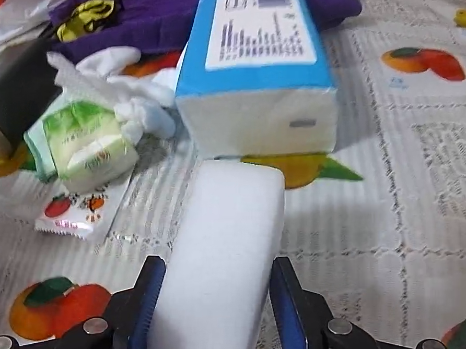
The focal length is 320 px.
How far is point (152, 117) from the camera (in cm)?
20.9
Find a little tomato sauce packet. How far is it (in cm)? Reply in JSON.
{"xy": [76, 215], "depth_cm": 19.4}
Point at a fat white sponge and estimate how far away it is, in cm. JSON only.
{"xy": [224, 272], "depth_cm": 9.1}
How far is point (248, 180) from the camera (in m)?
0.108
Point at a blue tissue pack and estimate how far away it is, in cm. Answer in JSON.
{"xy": [256, 74], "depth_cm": 16.6}
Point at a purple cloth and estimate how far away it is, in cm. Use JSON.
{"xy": [159, 6], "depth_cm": 38.7}
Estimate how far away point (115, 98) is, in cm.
21.2
